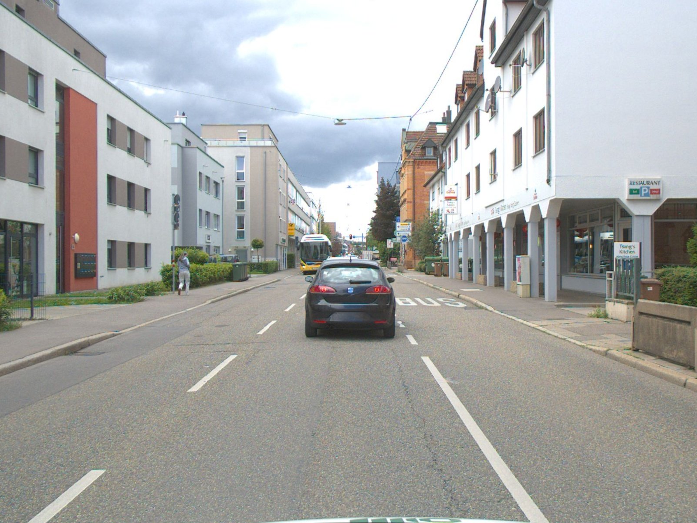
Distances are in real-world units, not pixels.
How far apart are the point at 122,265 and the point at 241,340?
990 inches

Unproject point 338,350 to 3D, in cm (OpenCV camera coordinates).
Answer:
(-16, 136, 1131)

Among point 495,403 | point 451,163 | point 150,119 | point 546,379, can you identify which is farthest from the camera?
point 451,163

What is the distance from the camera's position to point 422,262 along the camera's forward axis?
6355 cm

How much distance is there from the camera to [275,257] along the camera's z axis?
69832 millimetres

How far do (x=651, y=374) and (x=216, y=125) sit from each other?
66047mm

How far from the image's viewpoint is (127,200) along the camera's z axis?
1464 inches

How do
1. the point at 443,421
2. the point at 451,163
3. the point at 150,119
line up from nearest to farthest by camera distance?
1. the point at 443,421
2. the point at 150,119
3. the point at 451,163

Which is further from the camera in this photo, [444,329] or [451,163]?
[451,163]

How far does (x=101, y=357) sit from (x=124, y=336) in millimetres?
3128

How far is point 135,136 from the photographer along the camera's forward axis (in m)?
38.7

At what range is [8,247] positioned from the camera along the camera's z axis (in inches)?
1107

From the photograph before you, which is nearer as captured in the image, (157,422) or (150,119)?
(157,422)

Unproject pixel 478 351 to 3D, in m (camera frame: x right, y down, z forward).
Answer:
(2.13, 1.40, 11.46)

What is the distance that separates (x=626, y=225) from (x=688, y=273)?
7.75 meters

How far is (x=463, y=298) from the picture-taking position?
84.1 feet

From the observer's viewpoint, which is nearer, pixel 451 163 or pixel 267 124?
pixel 451 163

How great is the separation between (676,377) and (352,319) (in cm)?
552

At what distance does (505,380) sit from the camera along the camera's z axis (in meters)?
8.80

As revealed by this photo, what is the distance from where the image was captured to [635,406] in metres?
7.27

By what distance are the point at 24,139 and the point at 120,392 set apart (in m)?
20.2

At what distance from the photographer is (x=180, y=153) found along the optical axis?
174 feet

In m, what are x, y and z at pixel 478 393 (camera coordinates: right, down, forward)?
(1.48, 1.43, 7.94)
